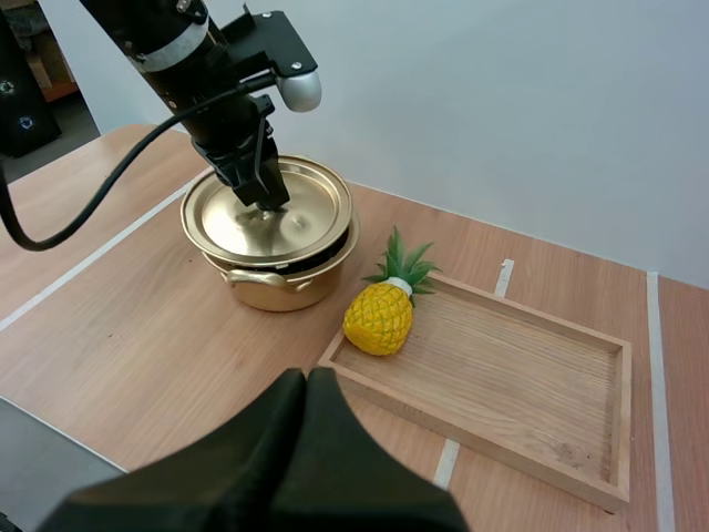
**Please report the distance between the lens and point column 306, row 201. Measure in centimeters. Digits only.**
44

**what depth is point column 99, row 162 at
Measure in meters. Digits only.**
0.65

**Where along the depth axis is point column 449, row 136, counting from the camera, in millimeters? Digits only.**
523

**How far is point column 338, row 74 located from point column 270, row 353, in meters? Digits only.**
0.35

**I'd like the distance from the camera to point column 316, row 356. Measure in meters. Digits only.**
0.42

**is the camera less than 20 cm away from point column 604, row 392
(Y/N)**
N

